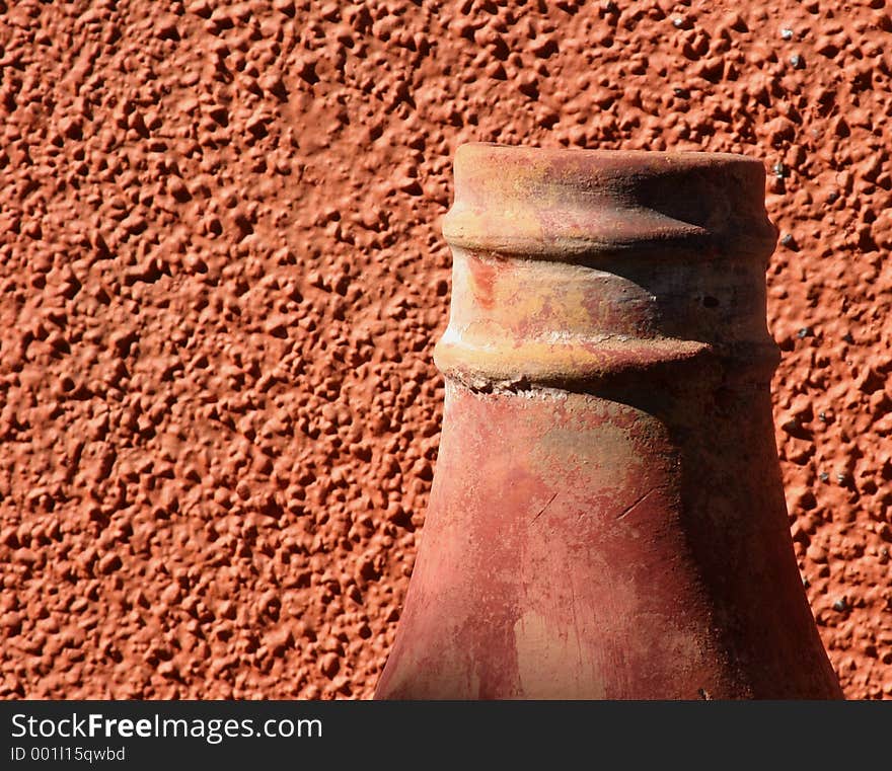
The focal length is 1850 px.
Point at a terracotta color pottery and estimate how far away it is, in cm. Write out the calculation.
Location: (607, 444)
Edge pixels: (607, 152), (607, 695)
Apparent span = 695 − 152 = 543 px
Physical span ≈ 32.0 cm
Depth = focal length × physical span ÷ apparent span = 1850 × 32.0 ÷ 543 = 109.0 cm
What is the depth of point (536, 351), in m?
1.076
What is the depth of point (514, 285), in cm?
108.9
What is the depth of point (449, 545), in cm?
113.2
